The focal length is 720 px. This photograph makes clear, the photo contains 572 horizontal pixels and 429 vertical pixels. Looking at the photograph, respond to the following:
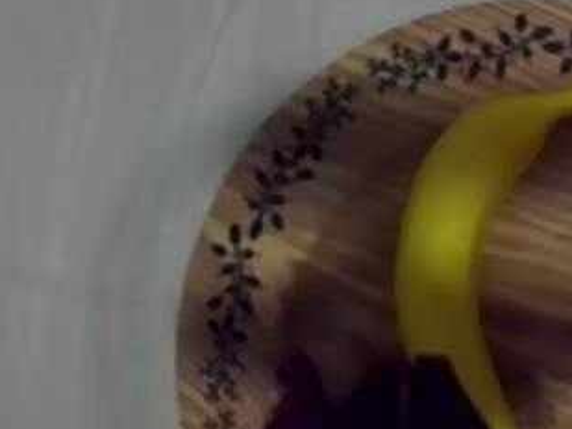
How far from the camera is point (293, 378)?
271mm

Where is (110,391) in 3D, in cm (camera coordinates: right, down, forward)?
(-8.7, 8.4, 33.6)

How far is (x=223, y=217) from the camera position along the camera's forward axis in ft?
1.029

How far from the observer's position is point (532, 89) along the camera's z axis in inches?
10.91

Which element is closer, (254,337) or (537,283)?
(537,283)

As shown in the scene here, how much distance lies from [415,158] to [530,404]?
112 millimetres

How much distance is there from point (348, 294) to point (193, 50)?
138 millimetres

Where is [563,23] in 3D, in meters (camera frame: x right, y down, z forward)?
(0.111, -0.080, 0.272)

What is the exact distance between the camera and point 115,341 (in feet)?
1.106

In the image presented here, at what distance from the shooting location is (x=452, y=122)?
0.894ft

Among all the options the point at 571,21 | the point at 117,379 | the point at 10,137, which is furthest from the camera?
the point at 10,137

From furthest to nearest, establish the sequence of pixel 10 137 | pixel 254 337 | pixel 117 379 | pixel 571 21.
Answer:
pixel 10 137
pixel 117 379
pixel 254 337
pixel 571 21

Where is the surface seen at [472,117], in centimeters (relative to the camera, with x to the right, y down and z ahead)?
(7.1, -3.8, 26.7)

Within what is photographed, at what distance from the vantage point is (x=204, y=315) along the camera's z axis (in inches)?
12.32

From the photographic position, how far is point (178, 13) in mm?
343

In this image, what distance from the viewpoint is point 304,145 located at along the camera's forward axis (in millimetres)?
306

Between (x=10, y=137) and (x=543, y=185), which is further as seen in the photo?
(x=10, y=137)

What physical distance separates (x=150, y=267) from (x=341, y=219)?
0.314 feet

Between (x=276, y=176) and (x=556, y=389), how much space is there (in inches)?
5.78

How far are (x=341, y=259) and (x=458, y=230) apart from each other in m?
0.062

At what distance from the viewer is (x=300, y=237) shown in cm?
30.5

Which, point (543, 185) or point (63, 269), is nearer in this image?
point (543, 185)

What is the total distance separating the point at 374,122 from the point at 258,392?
12.5 cm
